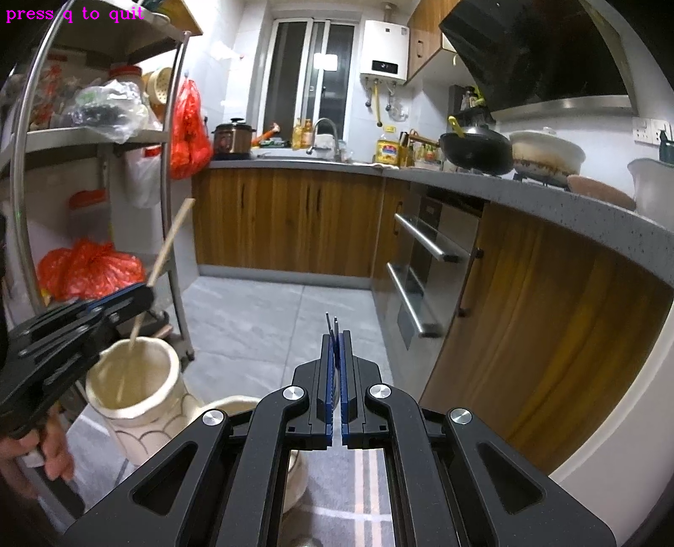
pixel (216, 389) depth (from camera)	843 millimeters
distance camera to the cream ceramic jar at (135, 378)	157 millimeters
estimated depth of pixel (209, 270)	1648 millimeters
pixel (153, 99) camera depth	751 millimeters
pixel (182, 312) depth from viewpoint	874 millimeters
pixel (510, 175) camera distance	921 millimeters
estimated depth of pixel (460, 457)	51 millimeters
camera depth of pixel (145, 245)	1017 millimeters
